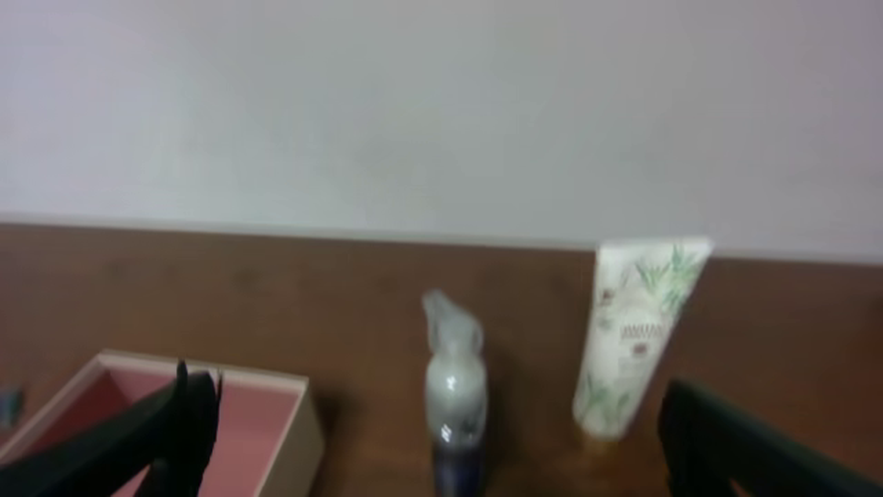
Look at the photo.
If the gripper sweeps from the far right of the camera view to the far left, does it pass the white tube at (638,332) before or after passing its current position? before
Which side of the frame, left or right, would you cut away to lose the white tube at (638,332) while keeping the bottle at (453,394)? right
